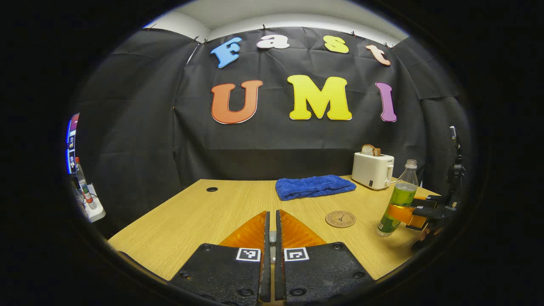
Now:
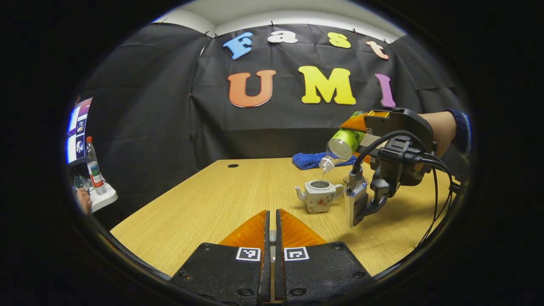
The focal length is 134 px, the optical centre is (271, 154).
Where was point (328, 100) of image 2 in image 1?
[320, 115]
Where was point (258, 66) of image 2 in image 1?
[244, 76]
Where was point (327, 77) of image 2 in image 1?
[320, 88]
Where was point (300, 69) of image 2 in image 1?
[289, 78]
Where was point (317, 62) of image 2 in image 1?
[309, 70]
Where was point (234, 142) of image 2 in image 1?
[216, 163]
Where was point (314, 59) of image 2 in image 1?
[306, 66]
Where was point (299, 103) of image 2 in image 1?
[287, 120]
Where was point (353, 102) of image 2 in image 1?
[349, 117]
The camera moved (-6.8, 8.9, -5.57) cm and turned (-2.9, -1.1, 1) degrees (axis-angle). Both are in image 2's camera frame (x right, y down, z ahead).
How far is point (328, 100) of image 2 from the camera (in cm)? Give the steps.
In image 1: (320, 115)
Lens distortion: too large to triangulate
Estimated depth: about 62.7 cm
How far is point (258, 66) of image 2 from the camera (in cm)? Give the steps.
In image 1: (244, 76)
Lens distortion: too large to triangulate
Estimated depth: about 65.5 cm
